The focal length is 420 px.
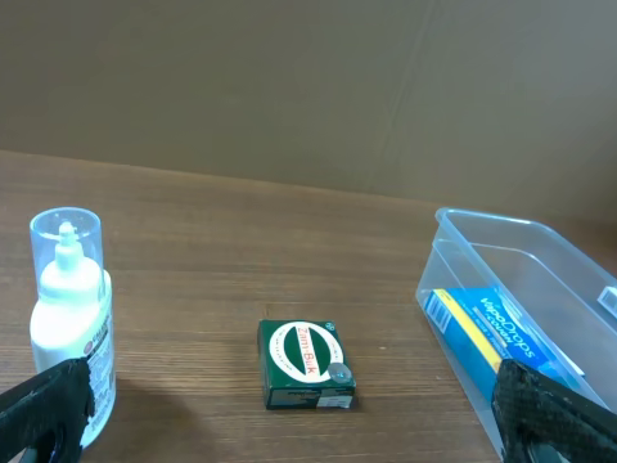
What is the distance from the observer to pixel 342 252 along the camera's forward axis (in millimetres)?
493

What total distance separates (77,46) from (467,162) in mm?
574

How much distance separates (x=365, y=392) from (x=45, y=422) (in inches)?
10.72

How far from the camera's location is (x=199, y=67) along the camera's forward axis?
0.53 m

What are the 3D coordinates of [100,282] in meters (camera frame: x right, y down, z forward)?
(-0.104, 0.025, 0.205)

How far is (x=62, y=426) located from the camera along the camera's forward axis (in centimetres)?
8.2

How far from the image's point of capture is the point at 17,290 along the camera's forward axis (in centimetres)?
33.0

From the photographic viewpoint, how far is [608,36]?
60.2 cm

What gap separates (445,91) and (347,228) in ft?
0.83

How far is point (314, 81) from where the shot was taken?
56.6 cm

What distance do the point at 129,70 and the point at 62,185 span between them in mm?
166

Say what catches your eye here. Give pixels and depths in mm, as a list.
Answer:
- container (552, 257): 414 mm
- bottle (70, 320): 192 mm
- green box (305, 364): 296 mm

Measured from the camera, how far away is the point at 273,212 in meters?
0.55

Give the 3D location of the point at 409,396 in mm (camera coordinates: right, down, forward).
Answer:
(78, 128, 323)

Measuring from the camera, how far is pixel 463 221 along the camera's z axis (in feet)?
1.34

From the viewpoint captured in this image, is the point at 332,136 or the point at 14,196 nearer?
the point at 14,196

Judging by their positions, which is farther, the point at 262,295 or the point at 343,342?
the point at 262,295

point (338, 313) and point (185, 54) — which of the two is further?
point (185, 54)
